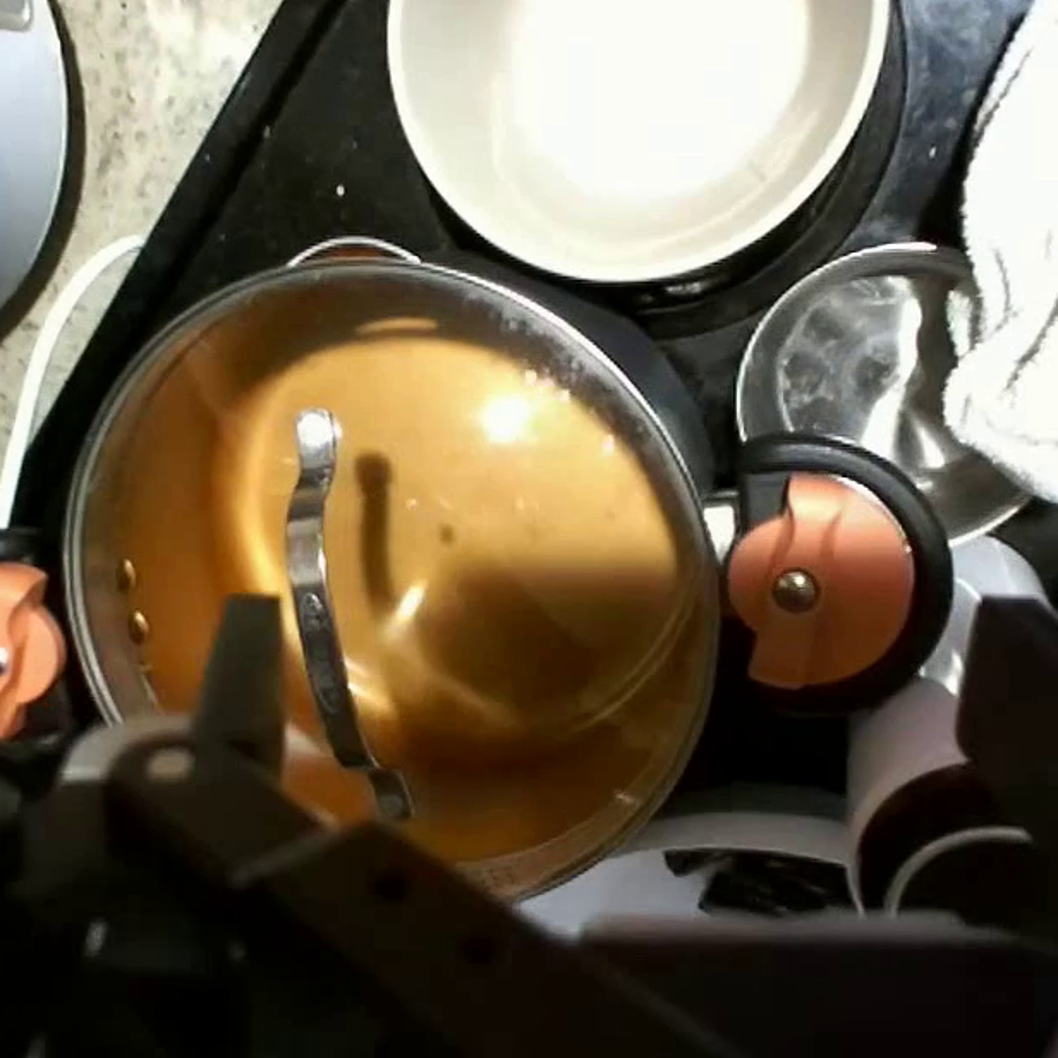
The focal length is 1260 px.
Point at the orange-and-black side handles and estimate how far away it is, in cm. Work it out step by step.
Location: (828, 574)
Edges: (817, 711), (859, 450)
Apparent size = √((859 − 817)² + (711 − 450)²) = 264 px
True size ≈ 7.8 cm
Distance from the camera = focal length × true size / apparent size = 1260 × 7.8 / 264 = 37.2 cm
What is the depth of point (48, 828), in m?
0.113
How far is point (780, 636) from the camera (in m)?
0.369
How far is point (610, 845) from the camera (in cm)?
41.4
